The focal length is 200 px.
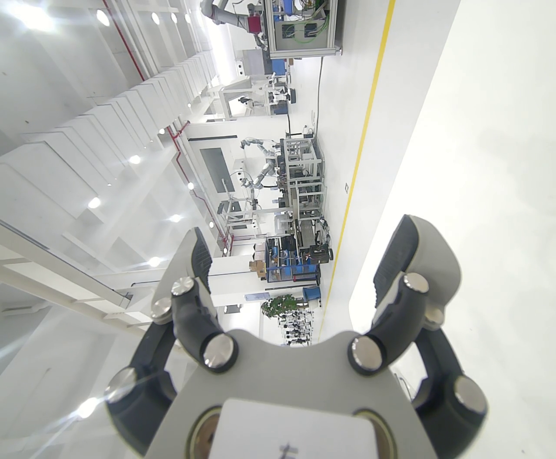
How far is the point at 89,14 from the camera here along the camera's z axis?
3.48 m

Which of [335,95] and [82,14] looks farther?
[82,14]

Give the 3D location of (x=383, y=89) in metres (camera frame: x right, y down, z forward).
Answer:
(0.741, -1.040, 1.609)

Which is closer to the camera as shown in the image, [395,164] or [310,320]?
[395,164]

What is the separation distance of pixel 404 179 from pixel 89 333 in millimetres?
6419

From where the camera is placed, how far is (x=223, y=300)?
6100mm

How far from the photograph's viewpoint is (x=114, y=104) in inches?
133.16

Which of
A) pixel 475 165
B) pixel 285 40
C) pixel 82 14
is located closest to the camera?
pixel 475 165

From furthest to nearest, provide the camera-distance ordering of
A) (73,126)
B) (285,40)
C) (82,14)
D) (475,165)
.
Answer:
(82,14) > (73,126) > (285,40) > (475,165)

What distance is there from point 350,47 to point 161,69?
15.863ft

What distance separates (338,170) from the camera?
10.349 ft

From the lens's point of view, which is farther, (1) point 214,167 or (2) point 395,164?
(1) point 214,167

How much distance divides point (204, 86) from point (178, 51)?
3.252ft

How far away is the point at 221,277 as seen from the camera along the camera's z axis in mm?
6287

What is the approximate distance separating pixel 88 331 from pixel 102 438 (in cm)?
191.4

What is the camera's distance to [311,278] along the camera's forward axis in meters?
5.82

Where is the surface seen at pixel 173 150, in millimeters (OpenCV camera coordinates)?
(-3316, -1755, 5289)

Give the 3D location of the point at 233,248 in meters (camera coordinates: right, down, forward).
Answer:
(-2.294, 1.270, 7.178)

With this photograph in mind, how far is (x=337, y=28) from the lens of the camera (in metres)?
2.48

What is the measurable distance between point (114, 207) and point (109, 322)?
2.75m

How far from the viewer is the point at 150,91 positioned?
4069 millimetres

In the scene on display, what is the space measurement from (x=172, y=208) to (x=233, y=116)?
11.183 feet

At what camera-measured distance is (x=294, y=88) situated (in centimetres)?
608.2
